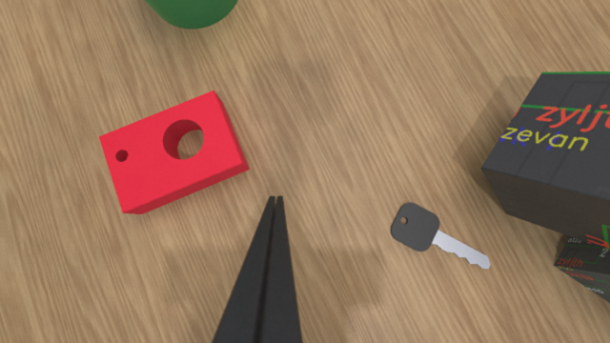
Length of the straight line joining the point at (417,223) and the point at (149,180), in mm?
roughly 144mm
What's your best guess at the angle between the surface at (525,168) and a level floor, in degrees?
roughly 48°
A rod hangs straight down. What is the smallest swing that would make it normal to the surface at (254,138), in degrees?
roughly 0°
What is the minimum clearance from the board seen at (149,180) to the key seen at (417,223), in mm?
roughly 85mm
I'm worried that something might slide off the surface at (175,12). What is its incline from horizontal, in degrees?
roughly 85°
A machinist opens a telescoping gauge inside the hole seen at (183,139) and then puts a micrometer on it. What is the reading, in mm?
roughly 22mm
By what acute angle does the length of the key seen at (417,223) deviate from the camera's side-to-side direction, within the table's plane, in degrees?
roughly 29°
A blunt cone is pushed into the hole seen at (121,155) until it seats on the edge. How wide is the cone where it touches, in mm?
roughly 7mm
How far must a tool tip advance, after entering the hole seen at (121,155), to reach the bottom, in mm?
roughly 9mm
